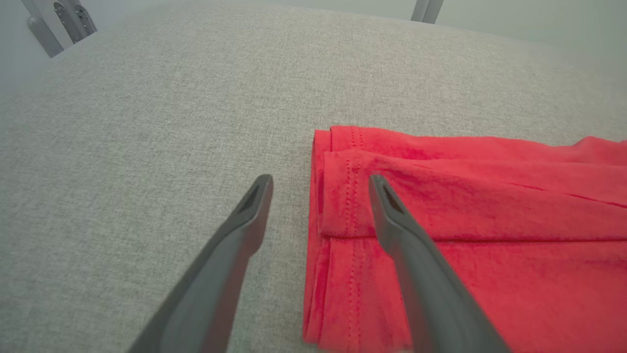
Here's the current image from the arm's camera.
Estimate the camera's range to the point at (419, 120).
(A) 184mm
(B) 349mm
(A) 184mm
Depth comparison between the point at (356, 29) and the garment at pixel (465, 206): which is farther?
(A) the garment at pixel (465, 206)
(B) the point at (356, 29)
(B) the point at (356, 29)
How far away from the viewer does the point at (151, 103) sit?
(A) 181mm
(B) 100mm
(A) 181mm
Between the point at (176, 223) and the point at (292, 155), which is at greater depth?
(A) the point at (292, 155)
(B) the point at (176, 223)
(A) the point at (292, 155)
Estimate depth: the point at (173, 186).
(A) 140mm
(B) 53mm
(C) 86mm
(A) 140mm
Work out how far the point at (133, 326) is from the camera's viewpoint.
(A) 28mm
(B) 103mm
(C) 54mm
(B) 103mm
